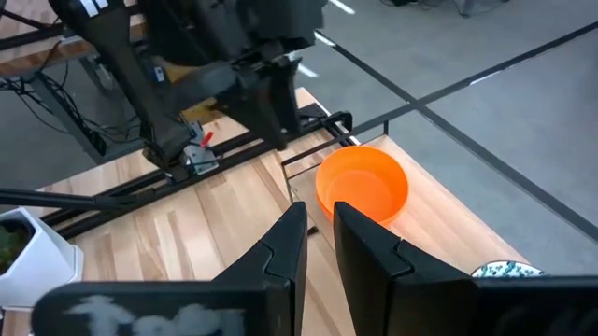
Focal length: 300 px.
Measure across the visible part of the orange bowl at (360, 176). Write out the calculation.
Actual size ≈ 12.2 cm
Edges: (316, 179), (407, 190)
Size in the image = √((407 − 316)² + (190 − 179)²) = 92 px
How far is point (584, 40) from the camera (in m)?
2.605
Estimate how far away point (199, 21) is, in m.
0.241
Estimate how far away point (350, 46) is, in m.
2.877
